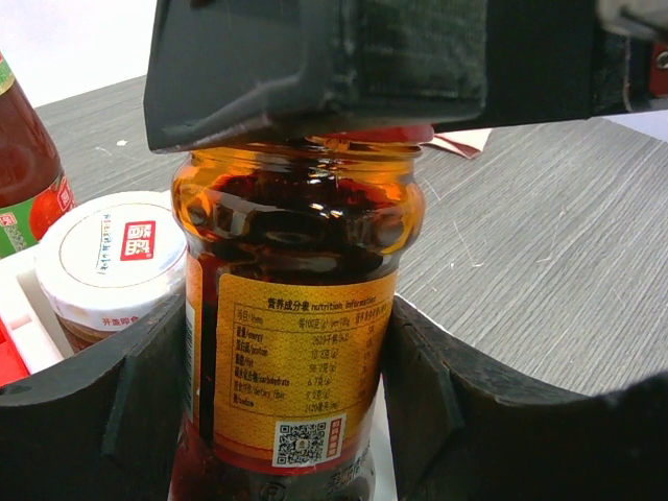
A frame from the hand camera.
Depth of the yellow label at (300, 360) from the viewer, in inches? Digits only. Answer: 4.1
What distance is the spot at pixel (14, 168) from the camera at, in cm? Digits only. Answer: 17.8
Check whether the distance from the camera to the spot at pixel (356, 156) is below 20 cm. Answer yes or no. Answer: Yes
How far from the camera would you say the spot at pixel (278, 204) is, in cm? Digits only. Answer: 9.0
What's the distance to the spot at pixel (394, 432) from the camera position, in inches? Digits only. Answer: 4.9
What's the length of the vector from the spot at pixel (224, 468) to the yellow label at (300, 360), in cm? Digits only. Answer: 4.0
